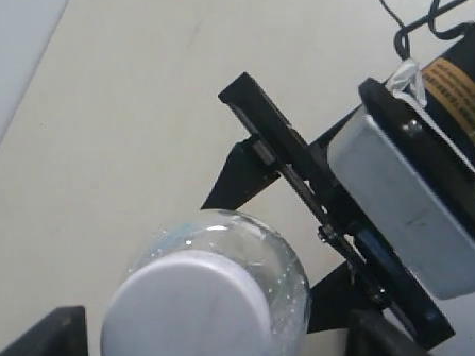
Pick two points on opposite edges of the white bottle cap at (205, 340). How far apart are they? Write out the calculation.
Actual span ≈ 3.7 cm
Edges: (101, 340), (270, 340)
Span in pixels = 270 - 101 = 169 px
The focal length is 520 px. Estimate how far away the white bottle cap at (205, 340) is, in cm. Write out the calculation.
Distance from the camera = focal length · actual span / span in pixels = 520 · 3.7 / 169 = 11.4 cm
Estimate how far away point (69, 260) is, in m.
0.391
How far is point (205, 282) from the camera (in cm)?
11.3
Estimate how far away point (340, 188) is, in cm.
23.4
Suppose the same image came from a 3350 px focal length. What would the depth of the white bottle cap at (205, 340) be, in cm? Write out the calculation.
Distance from the camera = focal length · actual span / span in pixels = 3350 · 3.7 / 169 = 73.3 cm
